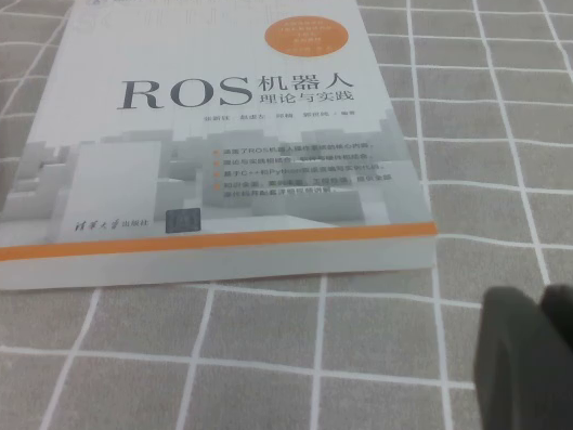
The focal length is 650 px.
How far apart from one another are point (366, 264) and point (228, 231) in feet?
0.205

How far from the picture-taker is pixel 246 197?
0.963 feet

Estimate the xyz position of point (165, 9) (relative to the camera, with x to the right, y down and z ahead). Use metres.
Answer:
(-0.079, -0.135, 0.430)

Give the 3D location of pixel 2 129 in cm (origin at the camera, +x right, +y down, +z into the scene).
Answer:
(-15.9, -4.8, 36.9)

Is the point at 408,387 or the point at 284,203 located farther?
the point at 284,203

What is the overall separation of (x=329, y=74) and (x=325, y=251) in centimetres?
13.3

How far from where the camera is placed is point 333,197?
294 millimetres

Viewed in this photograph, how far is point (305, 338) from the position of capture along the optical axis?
0.870 feet

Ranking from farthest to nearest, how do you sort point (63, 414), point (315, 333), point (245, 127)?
point (245, 127) > point (315, 333) > point (63, 414)

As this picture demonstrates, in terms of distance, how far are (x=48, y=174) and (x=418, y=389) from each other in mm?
190

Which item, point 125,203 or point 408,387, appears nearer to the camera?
point 408,387

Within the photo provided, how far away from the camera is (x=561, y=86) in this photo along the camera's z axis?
0.407m

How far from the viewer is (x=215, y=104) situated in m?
0.348

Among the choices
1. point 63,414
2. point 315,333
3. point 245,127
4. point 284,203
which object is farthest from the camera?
point 245,127

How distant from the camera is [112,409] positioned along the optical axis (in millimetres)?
242

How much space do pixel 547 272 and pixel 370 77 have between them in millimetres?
145

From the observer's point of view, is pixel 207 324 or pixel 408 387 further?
pixel 207 324

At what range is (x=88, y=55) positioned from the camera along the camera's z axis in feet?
1.271

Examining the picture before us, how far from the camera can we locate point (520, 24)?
46.4 cm

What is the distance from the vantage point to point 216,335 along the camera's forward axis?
0.874 ft

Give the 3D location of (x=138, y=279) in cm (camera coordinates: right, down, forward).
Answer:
(-6.4, 2.8, 28.1)

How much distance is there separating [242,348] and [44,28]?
0.303m

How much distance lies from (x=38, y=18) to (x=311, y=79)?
0.221 metres
